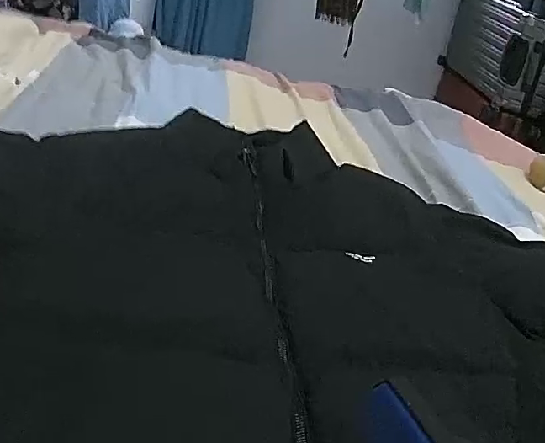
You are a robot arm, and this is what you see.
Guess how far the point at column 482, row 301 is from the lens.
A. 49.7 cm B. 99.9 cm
A.

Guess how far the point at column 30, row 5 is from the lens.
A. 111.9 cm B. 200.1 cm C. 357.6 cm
A.

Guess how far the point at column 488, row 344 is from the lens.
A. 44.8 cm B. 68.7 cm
A.

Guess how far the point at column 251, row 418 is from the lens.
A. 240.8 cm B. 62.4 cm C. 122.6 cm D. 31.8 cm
D.

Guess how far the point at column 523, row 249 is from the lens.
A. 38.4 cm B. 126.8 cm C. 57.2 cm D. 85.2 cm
C.

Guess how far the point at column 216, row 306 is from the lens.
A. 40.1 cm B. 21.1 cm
A.

